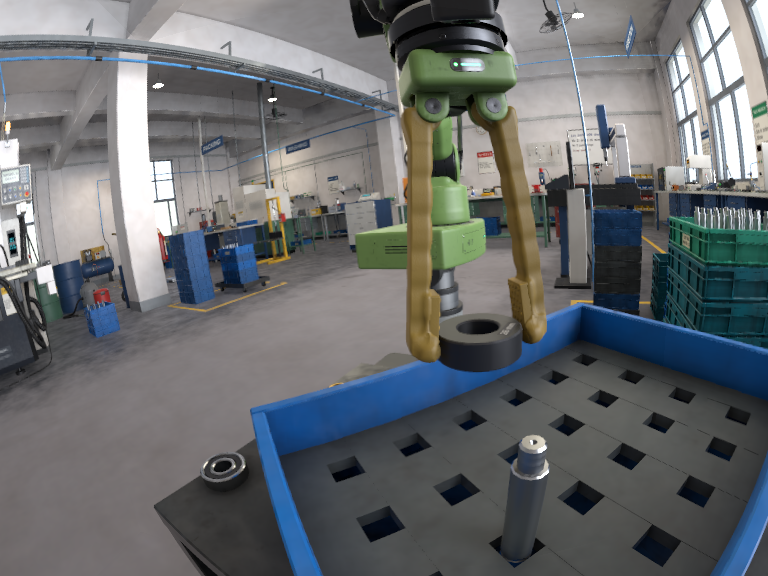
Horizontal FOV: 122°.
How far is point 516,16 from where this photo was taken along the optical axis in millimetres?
5318

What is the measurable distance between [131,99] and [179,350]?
11.914 ft

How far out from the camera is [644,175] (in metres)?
6.678

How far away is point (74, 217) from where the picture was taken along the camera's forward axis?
26.527 feet

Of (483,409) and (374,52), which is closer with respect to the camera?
(483,409)

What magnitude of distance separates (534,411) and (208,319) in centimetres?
349.4

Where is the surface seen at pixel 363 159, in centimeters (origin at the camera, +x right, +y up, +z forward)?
(-62.5, 392.0, 1051.0)

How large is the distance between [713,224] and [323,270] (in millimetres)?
5015

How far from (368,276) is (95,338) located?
3310 mm

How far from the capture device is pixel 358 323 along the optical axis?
266.0 cm

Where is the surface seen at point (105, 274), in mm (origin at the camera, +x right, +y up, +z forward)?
(-8940, 433, 9161)

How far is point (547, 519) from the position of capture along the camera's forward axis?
0.179m

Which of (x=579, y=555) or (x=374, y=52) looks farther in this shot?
(x=374, y=52)

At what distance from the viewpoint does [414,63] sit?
0.156 metres

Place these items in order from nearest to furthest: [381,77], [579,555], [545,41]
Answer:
[579,555] → [545,41] → [381,77]

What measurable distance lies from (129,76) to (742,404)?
5.729 m

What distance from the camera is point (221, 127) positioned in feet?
34.023

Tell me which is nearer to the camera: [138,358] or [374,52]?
[138,358]

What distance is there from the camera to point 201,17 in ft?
13.592

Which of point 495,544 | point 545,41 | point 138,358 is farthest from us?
point 545,41

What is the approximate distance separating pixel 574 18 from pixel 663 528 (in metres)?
8.283

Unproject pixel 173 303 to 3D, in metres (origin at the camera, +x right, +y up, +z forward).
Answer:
(-2.821, -0.208, 4.263)

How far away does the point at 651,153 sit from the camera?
21.255 feet
